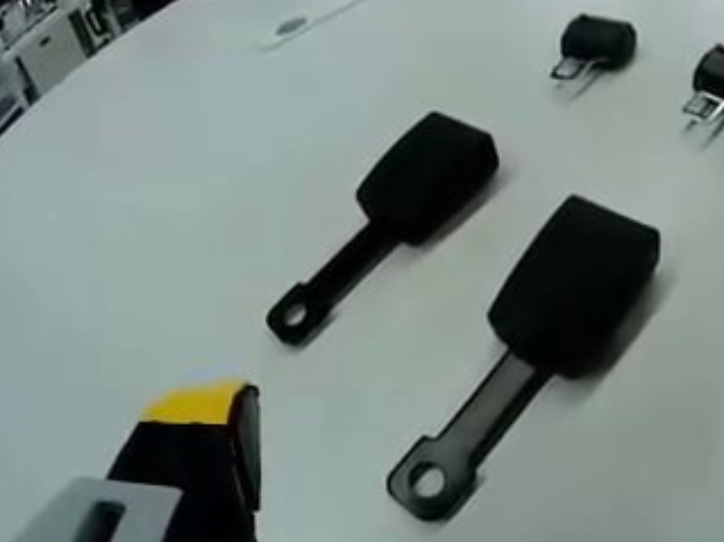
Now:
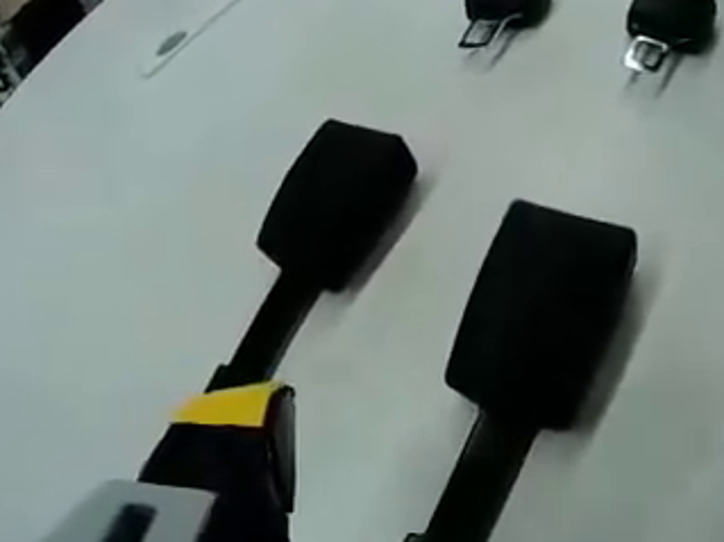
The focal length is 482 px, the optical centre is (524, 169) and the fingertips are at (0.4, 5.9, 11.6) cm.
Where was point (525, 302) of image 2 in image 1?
[564, 267]
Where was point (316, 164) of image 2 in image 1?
[415, 144]
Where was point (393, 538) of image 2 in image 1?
[408, 440]
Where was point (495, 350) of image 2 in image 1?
[529, 304]
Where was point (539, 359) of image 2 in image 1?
[565, 310]
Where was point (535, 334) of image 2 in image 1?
[567, 292]
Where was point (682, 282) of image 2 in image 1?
[694, 283]
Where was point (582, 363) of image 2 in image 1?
[599, 328]
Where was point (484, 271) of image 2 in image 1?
[534, 243]
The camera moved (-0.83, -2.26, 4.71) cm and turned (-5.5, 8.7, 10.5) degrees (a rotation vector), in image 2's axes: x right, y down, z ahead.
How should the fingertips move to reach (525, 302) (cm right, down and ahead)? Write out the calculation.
Same point in image 1: (564, 267)
Lens distortion: small
Corrected for the turn = (564, 267) rotated by (5.5, -8.7, -10.5) degrees = (504, 217)
Parallax in y = 217 - 302 = -85 px
Pixels from centre = 217 - 169 = 48 px
Depth = (focal length * move down - pixels from centre * move ahead) / parallax = (482 * (-2.26) - 48 * 4.71) / (-85) = (-1089.32 - 226.08) / (-85) = -1315.4 / (-85) = 15.5 cm
Right of the camera = (x - centre x) * depth / focal length = (525 - 524) * 15.5 / 482 = 0.0 cm
Down from the camera = (y - centre y) * depth / focal length = (302 - 169) * 15.5 / 482 = 4.3 cm
From the fingertips = (right, down, depth) - fingertips = (0.0, 4.3, 15.5) - (0.4, 5.9, 11.6) = (-0.4, -1.6, 3.9) cm
Would the fingertips close on that exact spot? no
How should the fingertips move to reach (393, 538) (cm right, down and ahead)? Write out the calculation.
Same point in image 1: (408, 440)
Lens distortion: too large to triangulate
Estimated depth ~ 12.5 cm
Right of the camera ~ -4.5 cm
Down from the camera ~ 12.6 cm
From the fingertips = (right, down, depth) - fingertips = (-4.5, 12.6, 12.5) - (0.4, 5.9, 11.6) = (-4.9, 6.7, 0.9) cm
Would the fingertips close on that exact spot? no
